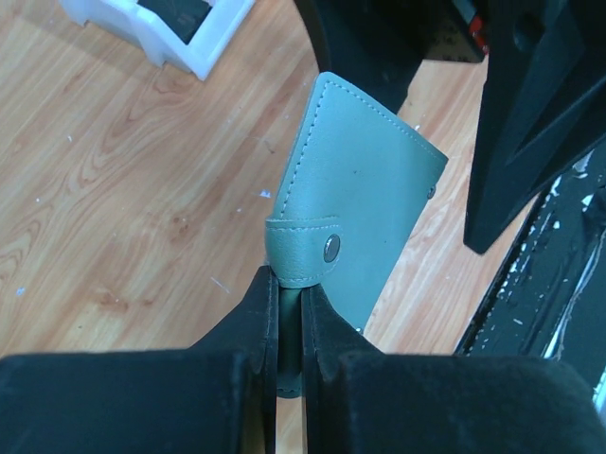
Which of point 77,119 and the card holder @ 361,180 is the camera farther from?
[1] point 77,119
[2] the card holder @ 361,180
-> 1
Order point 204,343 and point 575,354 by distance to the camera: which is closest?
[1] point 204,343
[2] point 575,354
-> 1
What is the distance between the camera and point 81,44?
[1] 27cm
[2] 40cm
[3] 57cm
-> 2
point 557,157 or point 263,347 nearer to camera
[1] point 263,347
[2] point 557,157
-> 1
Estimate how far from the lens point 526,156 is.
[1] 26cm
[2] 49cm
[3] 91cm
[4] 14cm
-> 4
